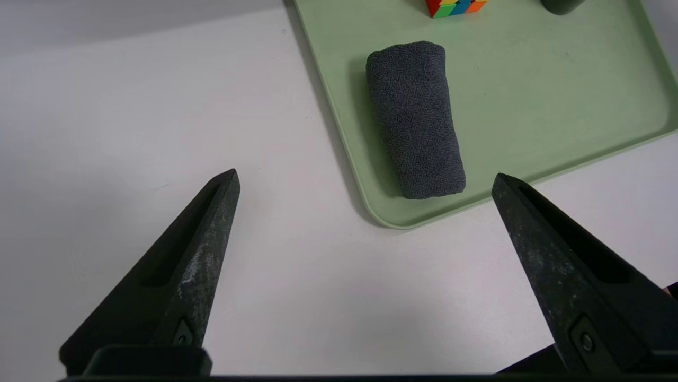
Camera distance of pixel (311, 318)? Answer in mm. ~269 millimeters
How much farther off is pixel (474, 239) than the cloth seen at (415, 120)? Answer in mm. ~45 millimeters
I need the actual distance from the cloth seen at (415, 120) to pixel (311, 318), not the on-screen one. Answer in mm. ~175 millimeters
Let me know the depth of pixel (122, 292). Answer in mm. ~73 millimeters
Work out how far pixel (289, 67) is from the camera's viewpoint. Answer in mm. ~301 millimeters
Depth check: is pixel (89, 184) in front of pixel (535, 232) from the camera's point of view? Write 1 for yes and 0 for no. 0
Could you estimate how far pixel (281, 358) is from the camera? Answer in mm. ~260 millimeters
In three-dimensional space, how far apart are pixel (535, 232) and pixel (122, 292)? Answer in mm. ~104 millimeters
